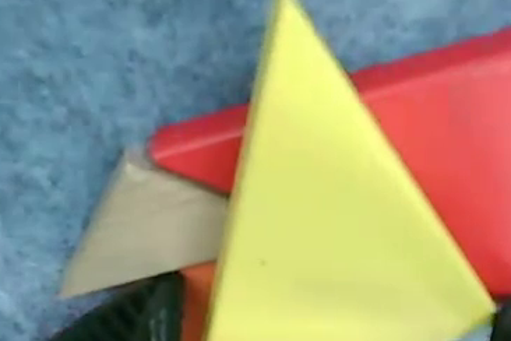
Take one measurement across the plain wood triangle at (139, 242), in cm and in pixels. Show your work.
Actual size ≈ 1.8 cm
Opposite edges: (92, 219), (186, 265)
Size in pixels = sqrt((186 - 92)^2 + (265 - 219)^2) = 105 px
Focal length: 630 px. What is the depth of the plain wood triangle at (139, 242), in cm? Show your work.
Distance from the camera = focal length * actual size / size in pixels = 630 * 1.8 / 105 = 10.8 cm
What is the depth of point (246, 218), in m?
0.093
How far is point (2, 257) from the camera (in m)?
0.122
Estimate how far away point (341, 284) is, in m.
0.101
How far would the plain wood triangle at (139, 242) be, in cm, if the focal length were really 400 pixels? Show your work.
Distance from the camera = focal length * actual size / size in pixels = 400 * 1.8 / 105 = 6.9 cm
